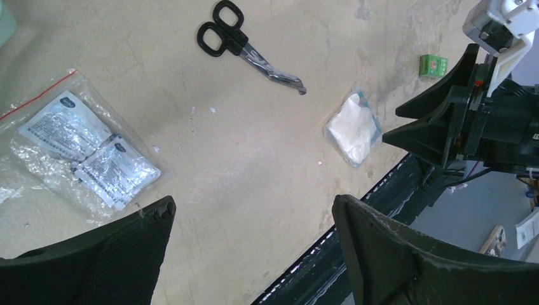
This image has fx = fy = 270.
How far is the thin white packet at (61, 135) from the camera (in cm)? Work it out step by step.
Physical size ≈ 4.8 cm
Opposite edges: (46, 151), (88, 108)
Size in the image = √((88 − 46)² + (151 − 108)²) = 60 px
Depth = focal length × physical size ÷ size in the image = 270 × 4.8 ÷ 60 = 21.6 cm
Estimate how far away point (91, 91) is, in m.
0.238
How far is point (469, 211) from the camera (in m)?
0.597
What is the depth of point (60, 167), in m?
0.229
